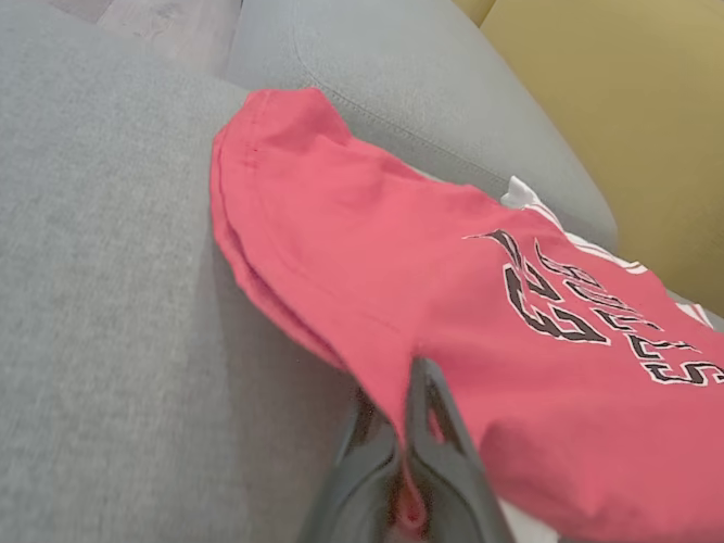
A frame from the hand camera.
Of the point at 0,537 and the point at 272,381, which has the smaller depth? the point at 0,537
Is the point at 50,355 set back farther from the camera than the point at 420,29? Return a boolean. false
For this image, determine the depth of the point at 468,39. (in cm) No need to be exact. 108 cm
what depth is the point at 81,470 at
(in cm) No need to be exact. 14 cm
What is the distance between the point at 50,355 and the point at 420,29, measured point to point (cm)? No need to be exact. 86 cm
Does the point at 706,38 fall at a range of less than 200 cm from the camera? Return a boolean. true
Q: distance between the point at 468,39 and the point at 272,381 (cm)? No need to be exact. 105 cm
